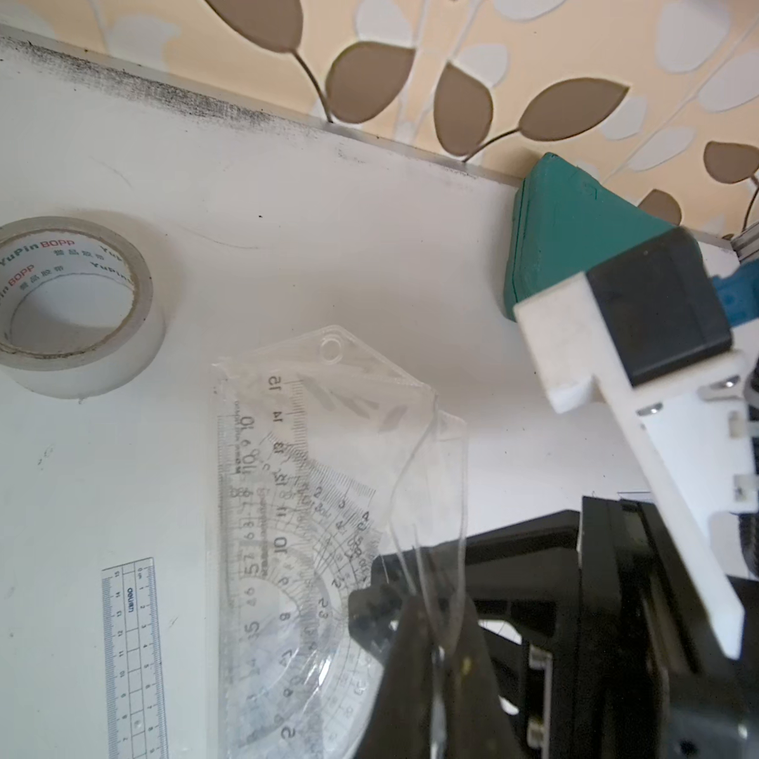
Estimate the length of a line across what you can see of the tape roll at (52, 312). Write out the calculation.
Real size ≈ 9.8 cm
Endpoints: (7, 372), (114, 232)
Size in the image = √((114 - 7)² + (372 - 232)²) = 176 px
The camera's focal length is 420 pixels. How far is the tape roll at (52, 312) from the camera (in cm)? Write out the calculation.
Depth = focal length · real size / size in the image = 420 · 9.8 / 176 = 23.4 cm
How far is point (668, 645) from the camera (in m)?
0.096
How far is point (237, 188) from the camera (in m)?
0.373
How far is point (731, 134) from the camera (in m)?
0.523
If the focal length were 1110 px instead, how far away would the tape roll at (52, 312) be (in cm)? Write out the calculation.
Depth = focal length · real size / size in the image = 1110 · 9.8 / 176 = 61.8 cm
